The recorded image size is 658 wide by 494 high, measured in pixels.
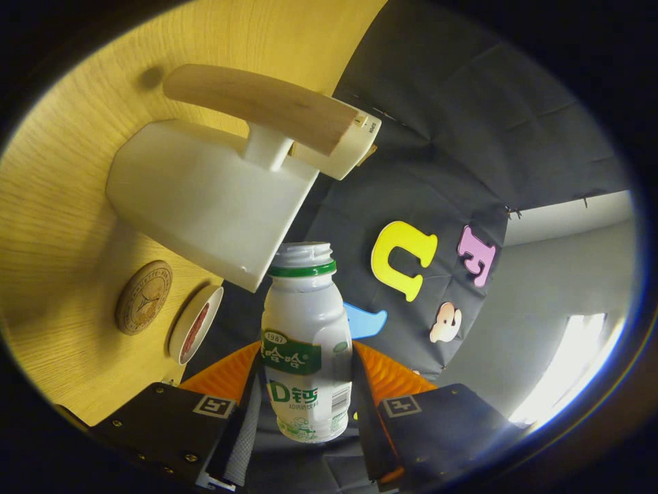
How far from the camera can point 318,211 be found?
77.0 centimetres

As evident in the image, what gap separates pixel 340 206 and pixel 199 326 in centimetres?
63.2

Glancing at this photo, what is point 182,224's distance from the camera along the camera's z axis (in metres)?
0.07

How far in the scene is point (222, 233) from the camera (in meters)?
0.07

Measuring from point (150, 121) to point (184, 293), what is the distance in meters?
0.26

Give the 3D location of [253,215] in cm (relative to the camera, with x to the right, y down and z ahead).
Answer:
(-2.5, -1.2, 7.0)

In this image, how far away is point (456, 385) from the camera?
69 millimetres

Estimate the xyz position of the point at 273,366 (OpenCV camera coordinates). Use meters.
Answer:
(-0.029, 0.074, 0.103)

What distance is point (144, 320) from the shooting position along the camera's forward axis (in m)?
0.14

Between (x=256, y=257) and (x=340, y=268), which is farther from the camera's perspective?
(x=340, y=268)

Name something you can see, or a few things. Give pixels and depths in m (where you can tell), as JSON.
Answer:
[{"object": "round brown coaster", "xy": [143, 297], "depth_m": 0.131}, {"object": "pale wooden handle", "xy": [264, 106], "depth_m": 0.047}, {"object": "desk", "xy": [52, 206]}, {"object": "little white dish", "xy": [196, 324]}, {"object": "cup", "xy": [210, 200], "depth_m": 0.067}]

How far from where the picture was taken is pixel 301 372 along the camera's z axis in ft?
0.32

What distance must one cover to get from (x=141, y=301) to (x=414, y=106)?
3.924 ft

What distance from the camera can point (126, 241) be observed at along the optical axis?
9.7cm

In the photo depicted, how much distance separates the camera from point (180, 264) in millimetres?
205

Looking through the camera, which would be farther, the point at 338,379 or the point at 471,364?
the point at 471,364

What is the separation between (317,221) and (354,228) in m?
0.14

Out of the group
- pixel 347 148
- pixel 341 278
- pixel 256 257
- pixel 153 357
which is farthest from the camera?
pixel 341 278
